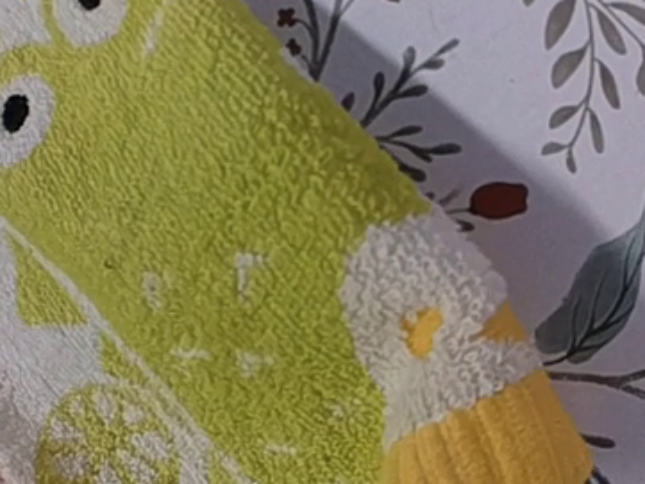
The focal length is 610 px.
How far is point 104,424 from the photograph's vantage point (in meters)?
0.127

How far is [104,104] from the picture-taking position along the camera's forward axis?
0.387 feet

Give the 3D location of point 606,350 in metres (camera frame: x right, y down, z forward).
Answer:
(0.048, 0.019, 0.094)

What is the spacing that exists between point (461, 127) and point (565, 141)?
1.8 centimetres

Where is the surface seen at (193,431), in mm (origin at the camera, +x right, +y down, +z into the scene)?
(-26, 38, 117)

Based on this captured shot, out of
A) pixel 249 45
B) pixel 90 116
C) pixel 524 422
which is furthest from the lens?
pixel 90 116

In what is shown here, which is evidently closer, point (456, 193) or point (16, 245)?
point (456, 193)

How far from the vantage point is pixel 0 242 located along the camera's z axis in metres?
0.136

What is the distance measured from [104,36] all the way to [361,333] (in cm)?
7.9

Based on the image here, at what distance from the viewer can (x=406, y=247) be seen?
9.0cm

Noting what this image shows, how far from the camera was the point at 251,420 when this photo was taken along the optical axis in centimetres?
11.0

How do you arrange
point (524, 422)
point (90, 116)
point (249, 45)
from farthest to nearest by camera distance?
point (90, 116), point (249, 45), point (524, 422)

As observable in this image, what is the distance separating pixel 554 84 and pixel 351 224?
0.042 metres

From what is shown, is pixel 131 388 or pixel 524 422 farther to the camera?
pixel 131 388

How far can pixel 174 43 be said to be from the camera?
4.21 inches

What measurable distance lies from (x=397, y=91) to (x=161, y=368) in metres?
0.070

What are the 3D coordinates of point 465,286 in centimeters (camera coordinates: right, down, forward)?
(2.1, 0.6, 8.6)

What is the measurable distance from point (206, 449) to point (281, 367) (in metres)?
0.028

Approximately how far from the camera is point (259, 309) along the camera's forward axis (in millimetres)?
105

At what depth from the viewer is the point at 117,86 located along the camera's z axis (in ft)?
0.380

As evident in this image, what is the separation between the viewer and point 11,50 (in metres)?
0.129

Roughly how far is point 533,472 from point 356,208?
48mm

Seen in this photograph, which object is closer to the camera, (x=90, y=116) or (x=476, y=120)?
(x=476, y=120)
